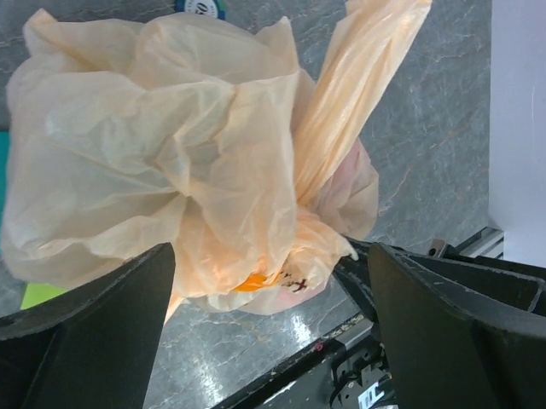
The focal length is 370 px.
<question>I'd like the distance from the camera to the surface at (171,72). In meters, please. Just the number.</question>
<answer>0.152</answer>
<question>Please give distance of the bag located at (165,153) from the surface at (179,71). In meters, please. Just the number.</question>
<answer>0.034</answer>
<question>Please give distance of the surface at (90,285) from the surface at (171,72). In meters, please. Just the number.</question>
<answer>0.093</answer>
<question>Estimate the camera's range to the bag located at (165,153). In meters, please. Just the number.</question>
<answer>0.153</answer>
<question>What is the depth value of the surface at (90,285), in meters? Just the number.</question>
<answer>0.099</answer>
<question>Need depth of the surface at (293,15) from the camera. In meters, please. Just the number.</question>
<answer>0.328</answer>
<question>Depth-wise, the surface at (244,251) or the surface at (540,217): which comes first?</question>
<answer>surface at (244,251)</answer>
